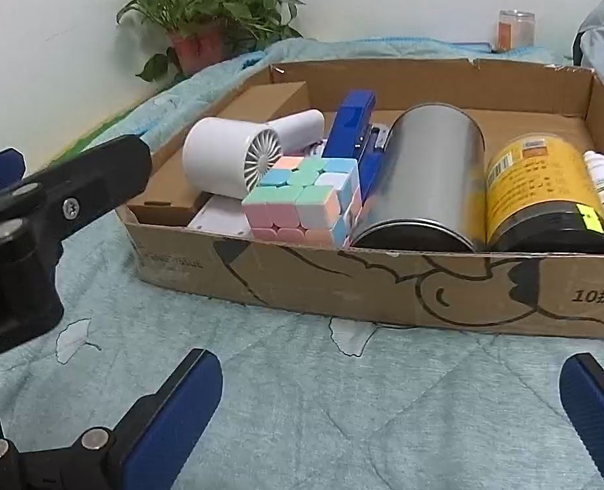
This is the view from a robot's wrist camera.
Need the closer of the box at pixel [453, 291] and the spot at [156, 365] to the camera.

the box at pixel [453, 291]

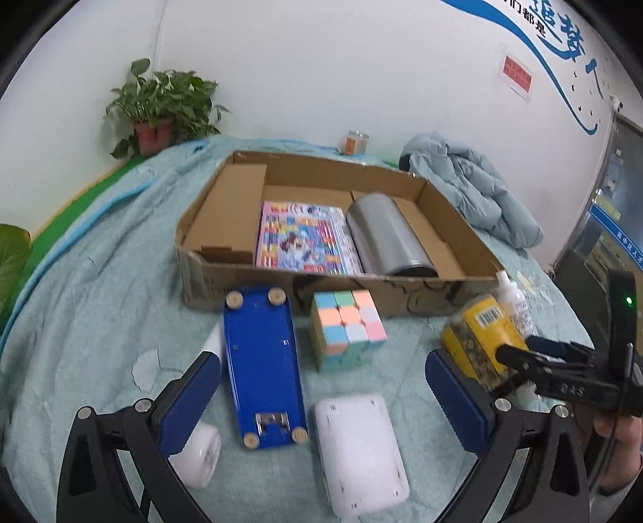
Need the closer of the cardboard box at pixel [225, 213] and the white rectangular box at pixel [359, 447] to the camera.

the white rectangular box

